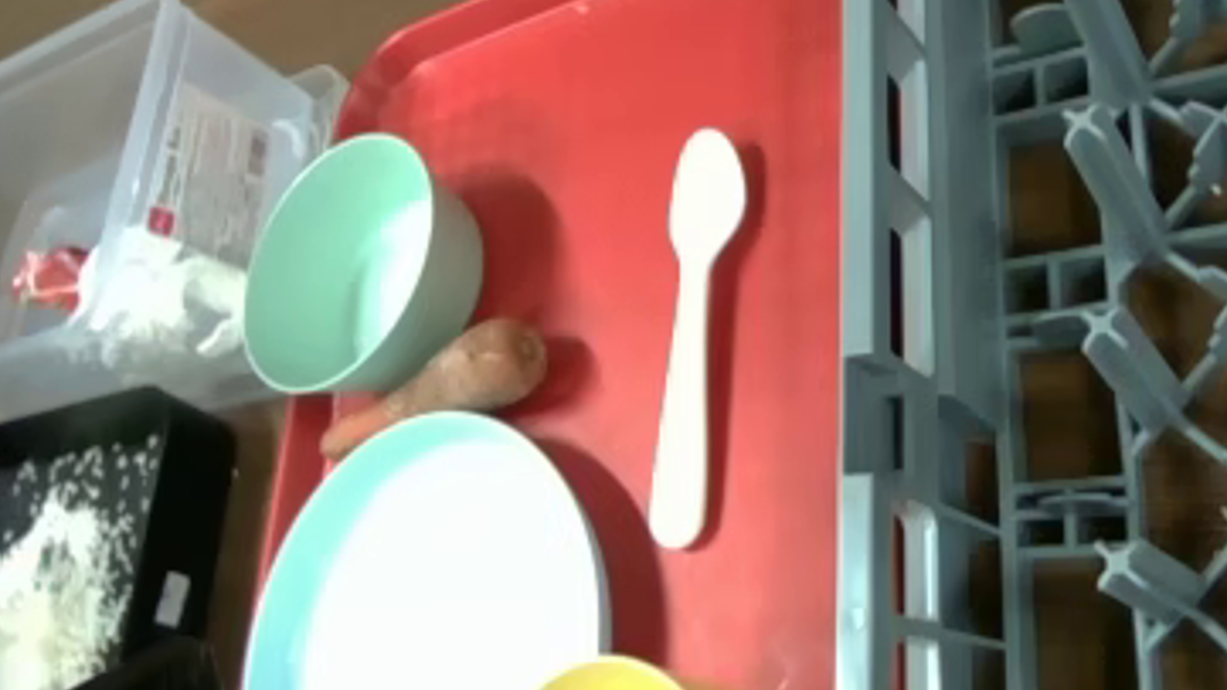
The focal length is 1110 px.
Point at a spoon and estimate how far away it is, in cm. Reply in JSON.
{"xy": [712, 178], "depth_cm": 43.0}
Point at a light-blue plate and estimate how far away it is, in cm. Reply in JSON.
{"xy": [433, 606], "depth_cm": 43.4}
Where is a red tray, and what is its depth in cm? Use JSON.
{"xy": [552, 86], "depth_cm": 51.0}
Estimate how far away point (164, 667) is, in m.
0.086
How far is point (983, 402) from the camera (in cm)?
31.9
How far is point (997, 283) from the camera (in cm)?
34.5
